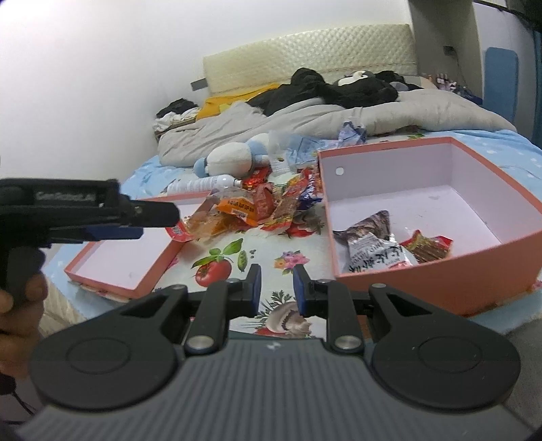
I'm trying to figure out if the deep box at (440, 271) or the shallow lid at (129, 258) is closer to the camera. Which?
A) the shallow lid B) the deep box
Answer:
B)
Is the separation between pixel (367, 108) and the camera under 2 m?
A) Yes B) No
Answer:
A)
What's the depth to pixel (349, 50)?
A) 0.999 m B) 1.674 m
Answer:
B)
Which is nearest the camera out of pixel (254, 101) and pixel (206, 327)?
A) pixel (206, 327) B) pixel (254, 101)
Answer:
A)
